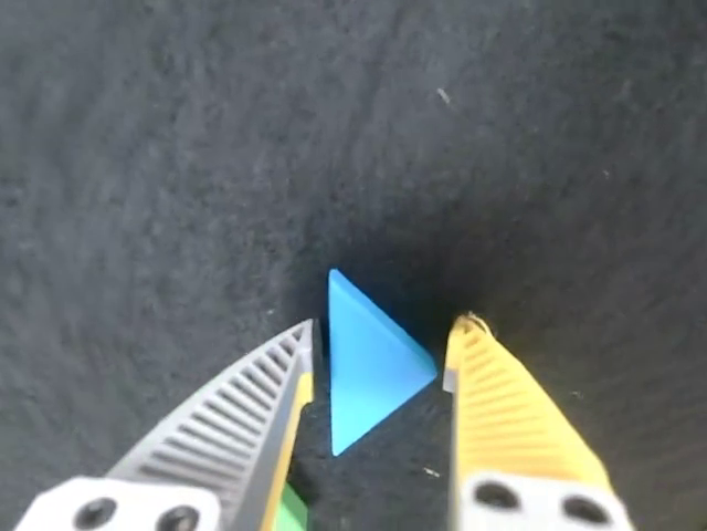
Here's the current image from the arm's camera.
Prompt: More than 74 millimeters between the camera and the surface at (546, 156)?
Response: yes

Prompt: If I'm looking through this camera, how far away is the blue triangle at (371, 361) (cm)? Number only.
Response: 11

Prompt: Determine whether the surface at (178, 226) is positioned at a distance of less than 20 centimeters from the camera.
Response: yes

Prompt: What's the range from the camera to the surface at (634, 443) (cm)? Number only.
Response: 13

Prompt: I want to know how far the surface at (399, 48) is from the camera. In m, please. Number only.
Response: 0.09

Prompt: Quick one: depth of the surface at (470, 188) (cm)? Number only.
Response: 10

